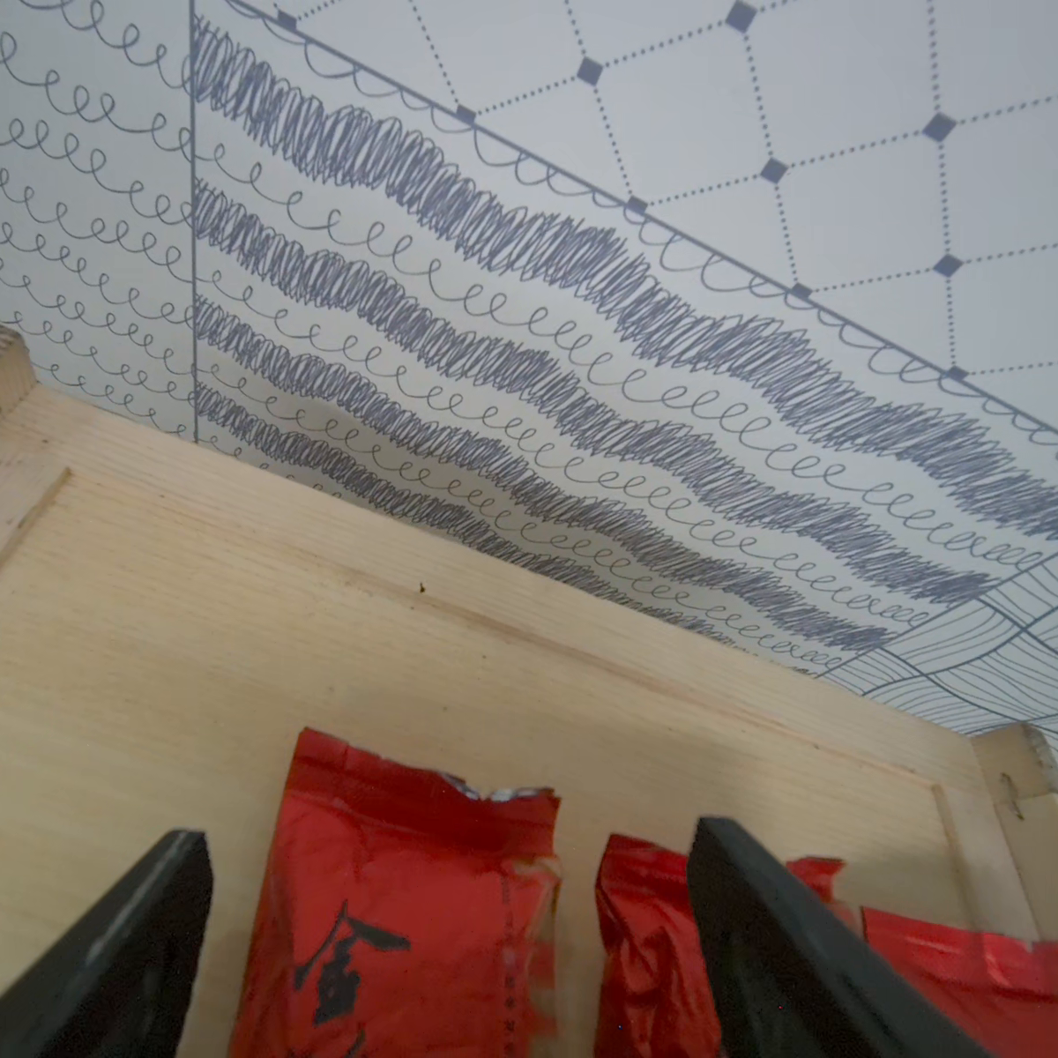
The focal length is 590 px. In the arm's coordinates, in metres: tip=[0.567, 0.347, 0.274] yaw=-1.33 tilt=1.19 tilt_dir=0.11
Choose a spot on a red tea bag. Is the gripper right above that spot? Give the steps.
Red tea bag: pixel (403, 923)
Spot straight below the gripper: (435, 865)
Offset right in the image ≈ -0.006 m
Offset up in the image ≈ -0.008 m
Image right, in the arm's axes = (cos(yaw), sin(yaw)) = (cos(-1.33), sin(-1.33)) = (0.238, -0.971)
Image up, in the arm's axes = (-sin(yaw), cos(yaw)) = (0.971, 0.238)
Move = offset right * image right + offset up * image up = -0.006 * (0.238, -0.971) + (-0.008) * (0.971, 0.238) = (-0.009, 0.004) m
Target = tip + move = (0.567, 0.347) + (-0.009, 0.004) = (0.558, 0.351) m
Length of the move = sqrt((-0.009)^2 + 0.004^2) = 0.010 m
Lined up (within 0.02 m)? 0.010 < 0.02, so yes
